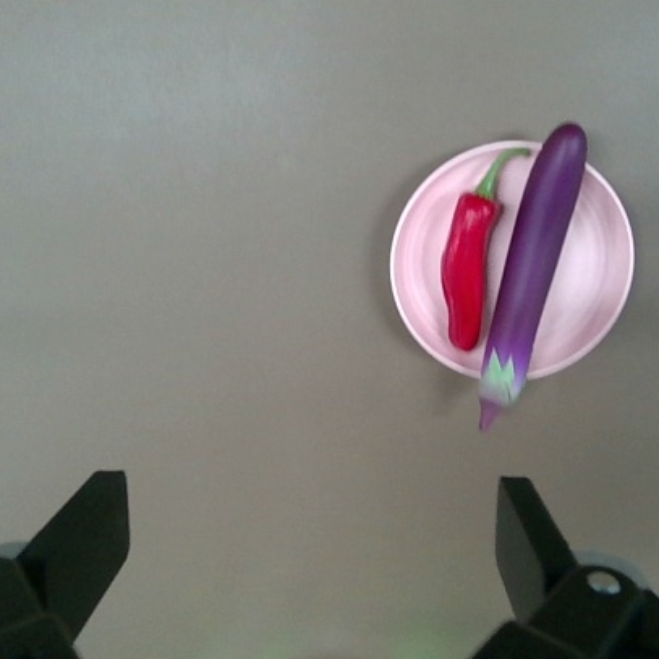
How far does the purple eggplant extend at its longest (meters)? Leave out the unit. 0.253
Does the purple eggplant stretch wider than 0.081 metres? (Y/N) N.
What is the distance between the camera and the purple eggplant (meters)? Leave out the unit. 0.465
How far apart are the chili pepper near <475, 214> and the purple eggplant near <554, 180> in real space, point to point (meters)? Leave out the unit. 0.064
